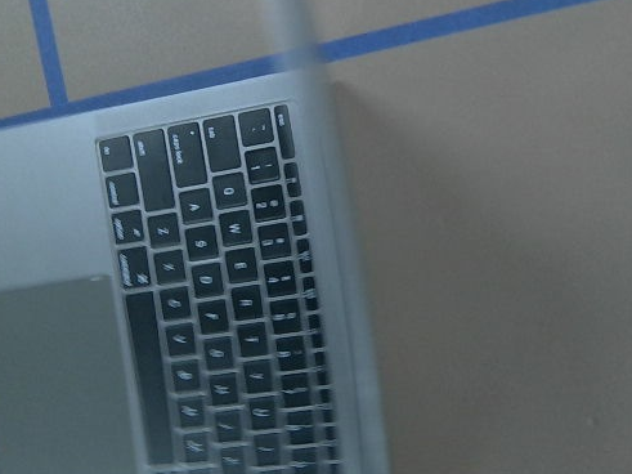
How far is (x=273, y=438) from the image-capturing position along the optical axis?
311 mm

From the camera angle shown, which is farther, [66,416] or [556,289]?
[66,416]

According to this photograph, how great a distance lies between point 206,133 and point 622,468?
10.54 inches

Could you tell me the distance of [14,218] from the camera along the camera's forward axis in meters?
0.328

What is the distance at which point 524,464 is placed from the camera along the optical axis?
11.78 inches

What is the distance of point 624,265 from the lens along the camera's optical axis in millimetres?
285

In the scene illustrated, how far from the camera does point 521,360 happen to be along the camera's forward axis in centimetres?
29.6

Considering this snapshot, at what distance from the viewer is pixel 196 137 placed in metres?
0.309

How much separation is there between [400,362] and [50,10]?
263mm

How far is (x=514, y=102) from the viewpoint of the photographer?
0.947 ft

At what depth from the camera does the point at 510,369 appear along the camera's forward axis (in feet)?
0.975

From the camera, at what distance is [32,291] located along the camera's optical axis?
0.330 meters

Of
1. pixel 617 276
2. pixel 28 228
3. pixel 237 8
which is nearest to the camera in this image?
pixel 617 276

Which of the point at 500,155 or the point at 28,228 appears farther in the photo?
the point at 28,228

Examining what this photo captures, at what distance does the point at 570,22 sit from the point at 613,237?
0.347 feet

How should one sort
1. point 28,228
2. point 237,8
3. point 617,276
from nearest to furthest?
point 617,276 → point 237,8 → point 28,228

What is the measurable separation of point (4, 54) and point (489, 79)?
0.259 metres

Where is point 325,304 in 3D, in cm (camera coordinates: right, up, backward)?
(0.5, -3.4, -30.4)

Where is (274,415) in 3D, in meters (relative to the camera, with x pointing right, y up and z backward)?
(-0.021, -0.092, -0.310)

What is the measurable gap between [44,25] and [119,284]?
0.145m

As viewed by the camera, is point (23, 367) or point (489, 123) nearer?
point (489, 123)

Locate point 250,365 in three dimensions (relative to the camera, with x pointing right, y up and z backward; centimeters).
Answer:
(-3.4, -6.6, -31.0)

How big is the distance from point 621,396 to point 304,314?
0.161 m
